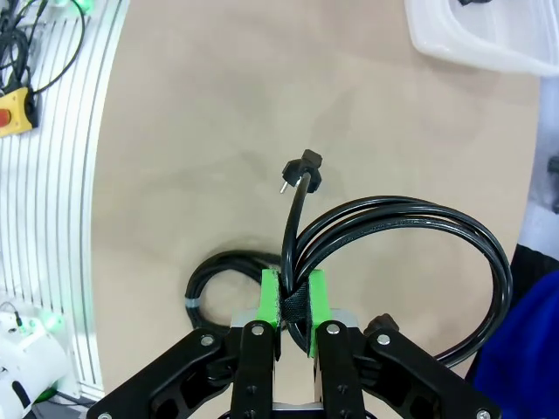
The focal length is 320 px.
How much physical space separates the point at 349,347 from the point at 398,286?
12.80 inches

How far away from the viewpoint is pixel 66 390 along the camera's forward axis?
0.55m

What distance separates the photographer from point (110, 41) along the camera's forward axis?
43.9cm

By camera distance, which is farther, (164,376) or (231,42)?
(231,42)

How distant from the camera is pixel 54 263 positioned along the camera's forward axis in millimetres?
509

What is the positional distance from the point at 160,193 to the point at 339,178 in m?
0.21

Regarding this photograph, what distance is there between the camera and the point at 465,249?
38.3cm

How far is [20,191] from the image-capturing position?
48.0 cm

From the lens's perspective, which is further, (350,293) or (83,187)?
(83,187)

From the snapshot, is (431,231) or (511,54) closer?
(511,54)

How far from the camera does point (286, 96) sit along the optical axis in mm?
337

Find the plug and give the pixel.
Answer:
(303,170)

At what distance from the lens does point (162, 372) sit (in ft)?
0.28

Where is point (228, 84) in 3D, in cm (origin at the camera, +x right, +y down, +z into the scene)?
(-5.9, -15.0, 33.1)

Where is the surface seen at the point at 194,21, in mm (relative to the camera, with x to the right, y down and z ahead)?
(-102, -232, 313)

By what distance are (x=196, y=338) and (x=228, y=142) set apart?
27.6cm

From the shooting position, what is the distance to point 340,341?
0.319ft

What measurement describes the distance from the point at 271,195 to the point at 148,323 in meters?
0.24
